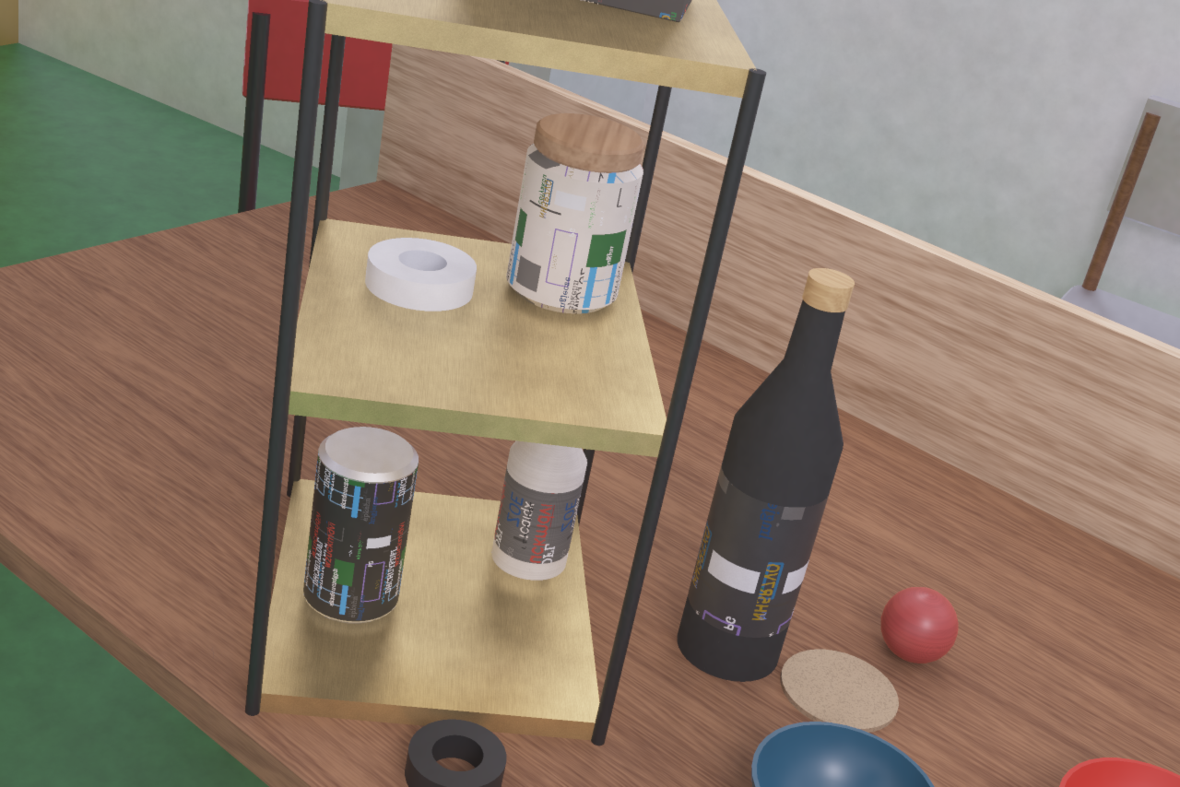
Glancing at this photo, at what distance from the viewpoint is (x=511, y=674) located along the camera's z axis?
99.4 cm

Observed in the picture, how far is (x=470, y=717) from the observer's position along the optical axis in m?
0.956

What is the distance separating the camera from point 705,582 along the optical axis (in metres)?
1.036

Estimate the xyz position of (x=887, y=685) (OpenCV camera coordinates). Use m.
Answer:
(0.216, 0.212, 1.076)

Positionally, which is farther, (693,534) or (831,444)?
(693,534)

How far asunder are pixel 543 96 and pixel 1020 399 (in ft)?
1.964

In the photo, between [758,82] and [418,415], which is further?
[418,415]

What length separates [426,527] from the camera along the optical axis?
1.126 meters

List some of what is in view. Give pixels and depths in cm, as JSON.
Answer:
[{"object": "ball", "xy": [919, 625], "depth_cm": 107.9}, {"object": "jar", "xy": [575, 213], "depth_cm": 94.4}]

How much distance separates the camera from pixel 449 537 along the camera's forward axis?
1.120 metres

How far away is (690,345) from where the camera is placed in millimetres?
830

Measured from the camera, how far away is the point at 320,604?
1004 mm

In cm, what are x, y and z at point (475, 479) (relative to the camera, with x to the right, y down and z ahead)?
(-9.5, 7.1, 122.6)

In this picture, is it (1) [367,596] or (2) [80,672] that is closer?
(1) [367,596]

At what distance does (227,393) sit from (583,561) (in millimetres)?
356

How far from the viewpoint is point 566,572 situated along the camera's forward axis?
1107 mm

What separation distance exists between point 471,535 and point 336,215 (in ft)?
2.102

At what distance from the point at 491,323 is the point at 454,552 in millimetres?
227
